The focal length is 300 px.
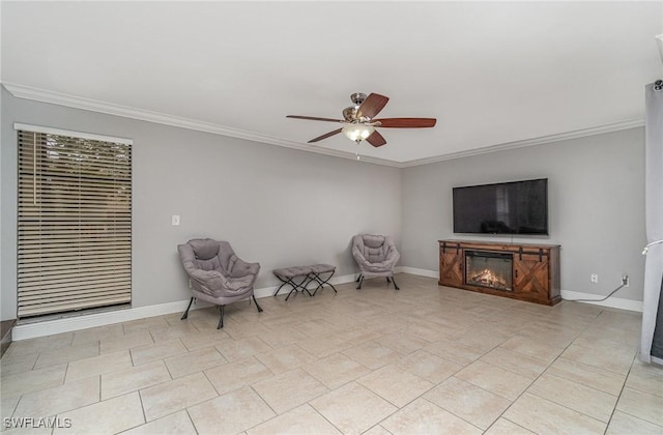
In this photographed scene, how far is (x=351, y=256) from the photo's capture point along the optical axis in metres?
5.79

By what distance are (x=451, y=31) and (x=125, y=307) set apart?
4.23 meters

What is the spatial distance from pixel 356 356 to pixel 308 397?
713mm

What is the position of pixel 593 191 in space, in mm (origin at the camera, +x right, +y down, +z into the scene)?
(3670, -371, 4270)

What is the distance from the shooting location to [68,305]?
325 centimetres

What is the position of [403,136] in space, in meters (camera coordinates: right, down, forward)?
(1.05, -1.18, 4.42)

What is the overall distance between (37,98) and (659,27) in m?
5.21

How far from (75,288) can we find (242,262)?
1.76 m

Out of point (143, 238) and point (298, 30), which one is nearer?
point (298, 30)

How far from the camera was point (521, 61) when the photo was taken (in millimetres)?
2410

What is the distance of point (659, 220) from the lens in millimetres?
2439

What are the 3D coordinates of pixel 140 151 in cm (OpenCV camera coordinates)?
(-229, -79, 365)

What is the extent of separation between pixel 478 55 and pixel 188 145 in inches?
136

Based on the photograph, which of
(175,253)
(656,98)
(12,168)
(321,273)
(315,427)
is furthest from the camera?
(321,273)

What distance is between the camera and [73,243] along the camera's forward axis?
3.25m

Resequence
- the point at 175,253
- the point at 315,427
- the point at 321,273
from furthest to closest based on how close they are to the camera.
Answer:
the point at 321,273 > the point at 175,253 > the point at 315,427

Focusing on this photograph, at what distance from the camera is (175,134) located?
12.8ft

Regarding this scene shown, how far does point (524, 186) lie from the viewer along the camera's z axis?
474 centimetres

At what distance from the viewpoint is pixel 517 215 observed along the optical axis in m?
4.83

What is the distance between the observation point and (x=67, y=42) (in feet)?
7.19

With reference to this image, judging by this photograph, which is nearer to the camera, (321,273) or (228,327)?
(228,327)

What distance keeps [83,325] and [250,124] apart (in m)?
2.98

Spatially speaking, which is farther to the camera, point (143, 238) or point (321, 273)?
point (321, 273)
